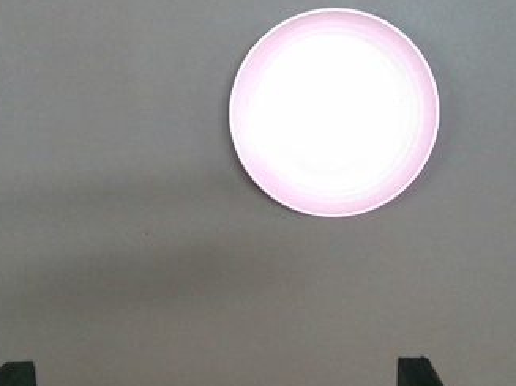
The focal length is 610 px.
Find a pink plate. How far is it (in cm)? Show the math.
Location: (333, 101)
Opposite edges: (229, 112), (437, 112)
Size in the image = 437 − 229 = 208 px
Real size ≈ 19.8 cm
Distance from the camera = focal length × real size ÷ size in the image = 610 × 19.8 ÷ 208 = 58.1 cm
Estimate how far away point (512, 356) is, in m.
0.619
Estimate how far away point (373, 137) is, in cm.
59.5
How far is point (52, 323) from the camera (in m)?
0.633
